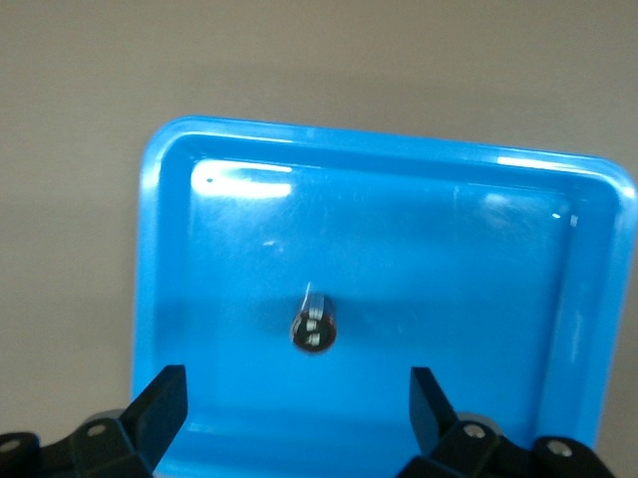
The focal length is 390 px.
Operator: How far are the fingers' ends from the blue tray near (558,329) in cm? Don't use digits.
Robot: twenty-three centimetres
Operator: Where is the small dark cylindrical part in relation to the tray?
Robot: The small dark cylindrical part is in the tray.
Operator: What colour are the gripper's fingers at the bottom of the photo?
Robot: The gripper's fingers are black.
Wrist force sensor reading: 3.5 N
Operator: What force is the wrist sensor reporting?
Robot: The wrist sensor is reporting a force of 3.5 N.
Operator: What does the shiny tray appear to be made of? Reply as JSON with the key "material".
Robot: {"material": "plastic"}
